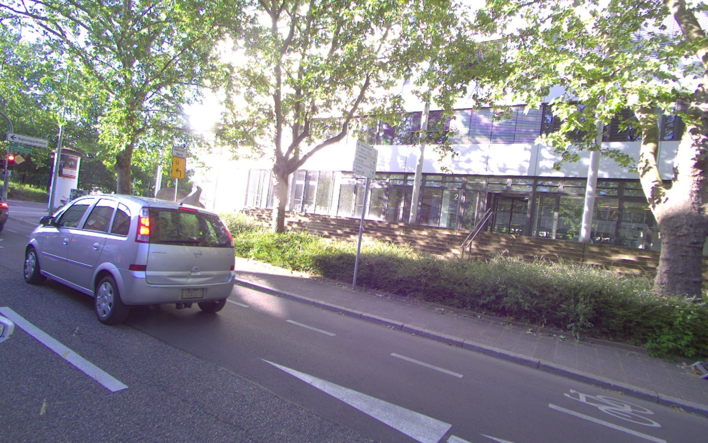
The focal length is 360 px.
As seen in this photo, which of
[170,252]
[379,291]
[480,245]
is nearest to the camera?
[170,252]

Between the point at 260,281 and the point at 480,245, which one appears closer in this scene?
the point at 260,281

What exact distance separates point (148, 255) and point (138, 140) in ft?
57.5

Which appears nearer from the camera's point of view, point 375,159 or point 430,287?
point 430,287

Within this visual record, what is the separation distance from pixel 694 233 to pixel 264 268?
9.90 metres

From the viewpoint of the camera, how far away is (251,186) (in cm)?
3123

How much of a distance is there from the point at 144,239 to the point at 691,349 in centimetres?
846

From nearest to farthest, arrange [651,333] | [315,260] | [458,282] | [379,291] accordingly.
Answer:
[651,333]
[458,282]
[379,291]
[315,260]

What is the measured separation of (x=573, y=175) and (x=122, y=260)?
19703 mm

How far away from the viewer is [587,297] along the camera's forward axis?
690cm

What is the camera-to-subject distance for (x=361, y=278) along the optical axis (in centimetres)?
951

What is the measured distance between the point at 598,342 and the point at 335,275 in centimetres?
603

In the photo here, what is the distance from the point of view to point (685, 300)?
635 centimetres

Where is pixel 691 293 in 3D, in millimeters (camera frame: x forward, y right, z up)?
(6545, 6037, -1074)

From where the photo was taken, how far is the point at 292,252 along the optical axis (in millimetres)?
11001

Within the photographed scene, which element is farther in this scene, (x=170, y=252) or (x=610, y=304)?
(x=610, y=304)

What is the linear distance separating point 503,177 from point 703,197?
13.8 m

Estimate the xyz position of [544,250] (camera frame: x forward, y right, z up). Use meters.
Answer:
(14.17, 7.35, -0.69)

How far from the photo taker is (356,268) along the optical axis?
9.47 m

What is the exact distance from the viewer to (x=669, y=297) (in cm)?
645

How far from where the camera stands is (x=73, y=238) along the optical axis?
203 inches

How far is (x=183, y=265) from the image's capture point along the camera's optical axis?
460cm

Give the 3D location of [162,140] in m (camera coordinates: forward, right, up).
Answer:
(19.64, -10.42, 4.71)
